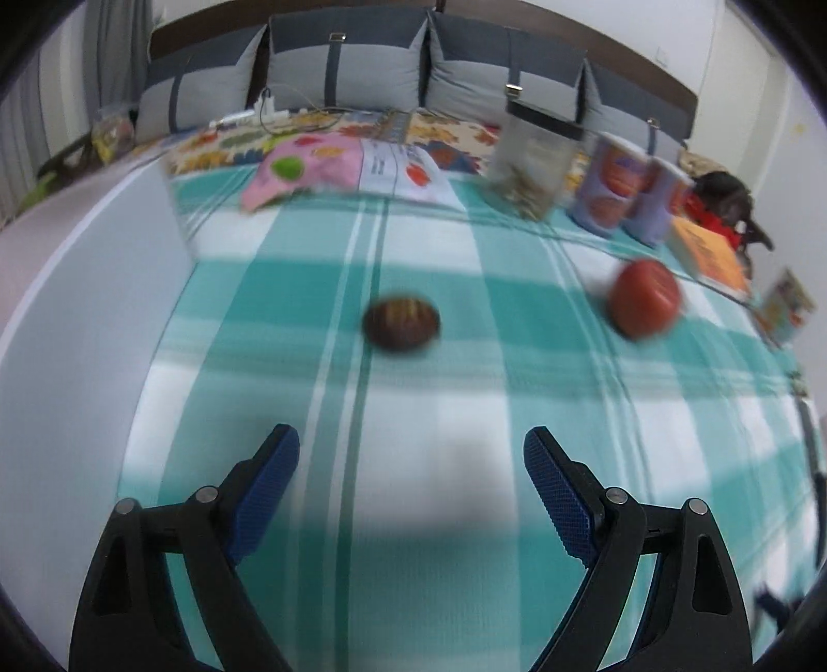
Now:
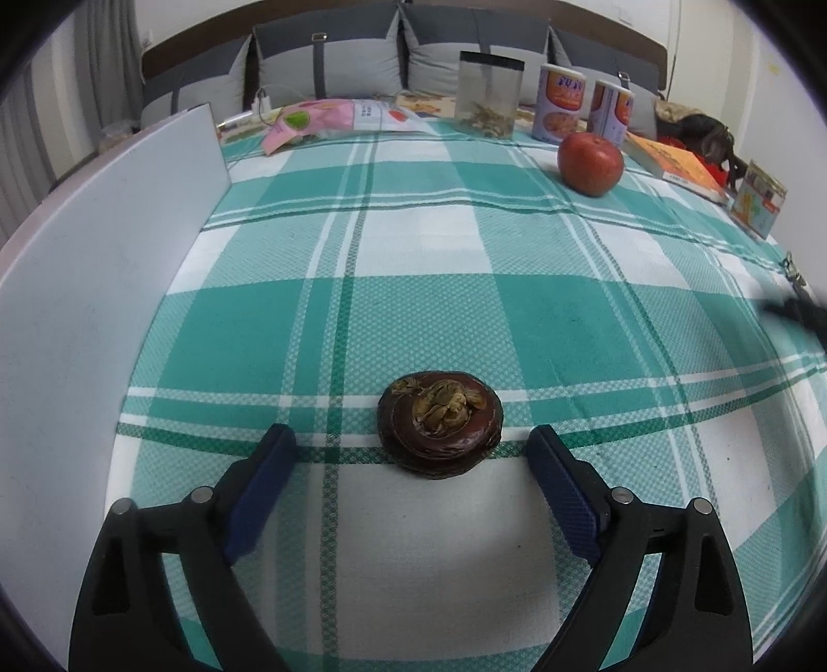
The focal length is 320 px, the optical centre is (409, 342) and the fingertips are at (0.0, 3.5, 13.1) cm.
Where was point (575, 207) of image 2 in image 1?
[619, 371]
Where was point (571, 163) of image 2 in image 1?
[628, 304]
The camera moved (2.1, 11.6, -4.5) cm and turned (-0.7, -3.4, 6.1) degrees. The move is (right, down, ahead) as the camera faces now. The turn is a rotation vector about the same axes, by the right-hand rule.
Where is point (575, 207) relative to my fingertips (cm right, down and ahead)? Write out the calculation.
In image 1: (619, 371)
Lens distortion: too large to triangulate
Depth by eye ≈ 22.8 cm
Right of the camera ≈ 14.0 cm
Down from the camera ≈ -11.4 cm
From the fingertips = (right, down, depth) - fingertips = (14.0, -11.4, 22.8) - (0.0, 3.5, 13.1) = (14.0, -14.9, 9.7) cm
If I closed now, would that point be between the fingertips? no
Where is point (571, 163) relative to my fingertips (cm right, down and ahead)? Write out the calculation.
In image 1: (628, 304)
Lens distortion: too large to triangulate
Depth by eye ≈ 23.2 cm
Right of the camera ≈ 14.8 cm
Down from the camera ≈ -16.3 cm
From the fingertips = (right, down, depth) - fingertips = (14.8, -16.3, 23.2) - (0.0, 3.5, 13.1) = (14.8, -19.8, 10.1) cm
If I closed now, would that point be between the fingertips? no
